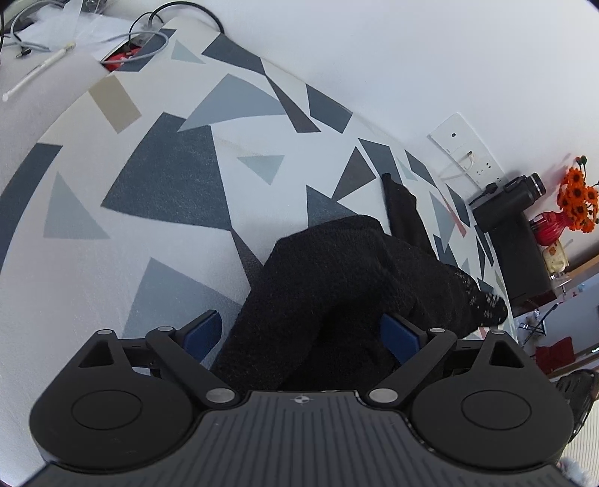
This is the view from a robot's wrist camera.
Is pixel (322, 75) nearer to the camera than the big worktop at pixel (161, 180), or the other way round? the big worktop at pixel (161, 180)
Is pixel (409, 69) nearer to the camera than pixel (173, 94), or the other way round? pixel (173, 94)
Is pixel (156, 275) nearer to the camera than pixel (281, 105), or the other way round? pixel (156, 275)
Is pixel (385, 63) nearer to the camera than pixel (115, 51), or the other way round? pixel (115, 51)
